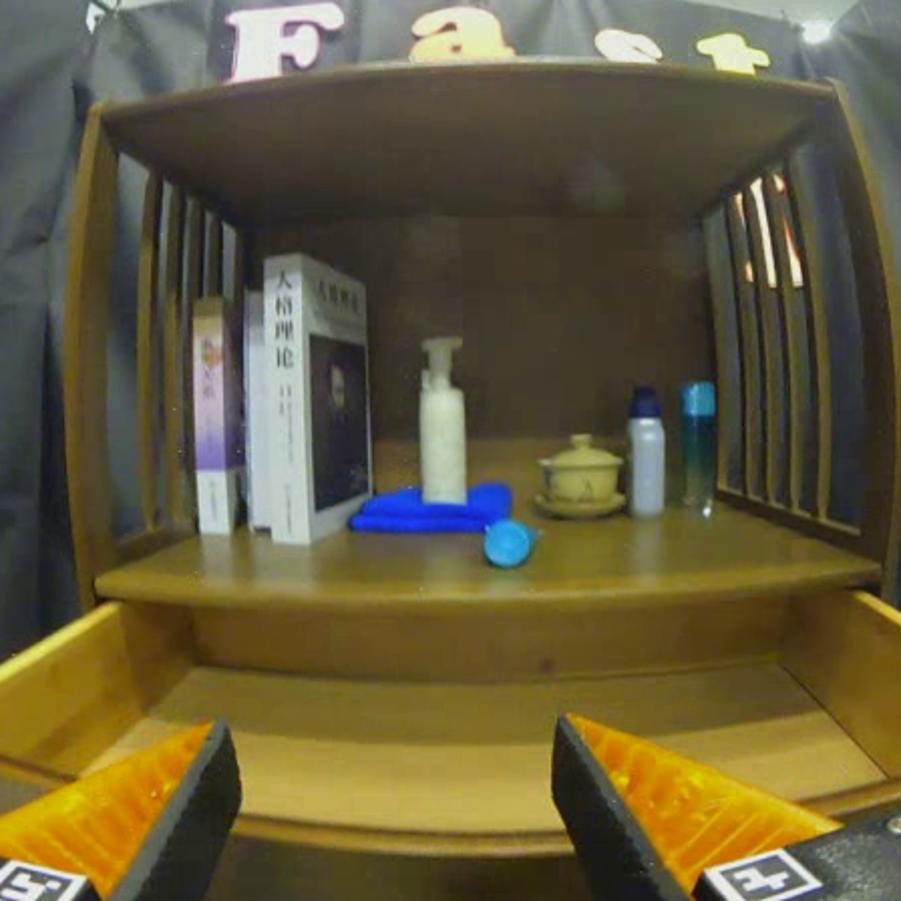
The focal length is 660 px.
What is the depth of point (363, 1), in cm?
123.1
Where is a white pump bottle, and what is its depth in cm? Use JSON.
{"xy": [441, 403], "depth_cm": 61.4}
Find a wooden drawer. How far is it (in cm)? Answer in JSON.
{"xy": [835, 721], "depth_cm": 33.2}
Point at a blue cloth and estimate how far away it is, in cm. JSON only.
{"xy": [397, 513], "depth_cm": 57.9}
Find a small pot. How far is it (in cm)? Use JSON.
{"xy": [576, 469], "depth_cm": 57.8}
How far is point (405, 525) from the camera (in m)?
0.562
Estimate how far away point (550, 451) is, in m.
0.708
